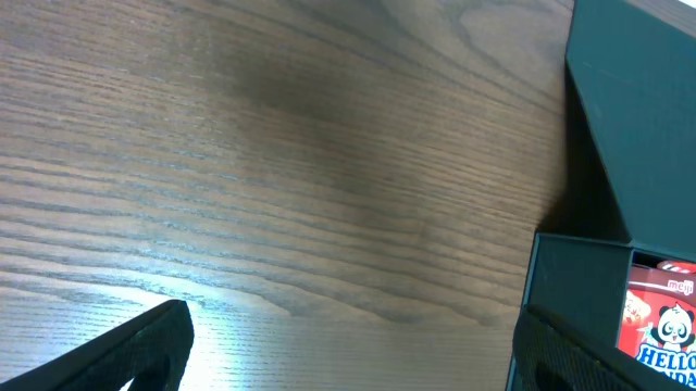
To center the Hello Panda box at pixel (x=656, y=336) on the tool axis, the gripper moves 8.2 inches right and 4.7 inches down.
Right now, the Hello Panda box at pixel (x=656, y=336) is 10.3 inches from the gripper tips.
